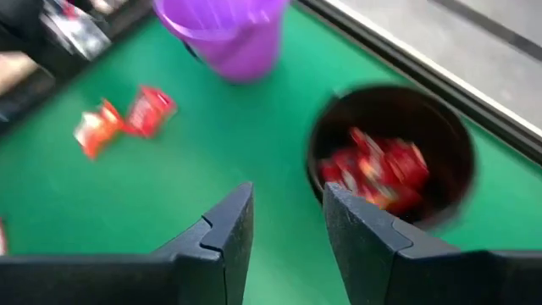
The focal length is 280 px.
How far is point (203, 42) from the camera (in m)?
0.300
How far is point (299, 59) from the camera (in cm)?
43.1
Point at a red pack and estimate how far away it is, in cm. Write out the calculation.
Location: (153, 108)
Opposite edges: (138, 135), (162, 92)
Span in the image = √((162 − 138)² + (135 − 92)²) = 49 px
Actual span ≈ 7.6 cm
Distance from the camera = focal length × actual span / span in the image = 280 × 7.6 / 49 = 43.4 cm
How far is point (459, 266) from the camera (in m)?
0.042
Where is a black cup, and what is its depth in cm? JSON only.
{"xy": [392, 111], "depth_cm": 30.1}
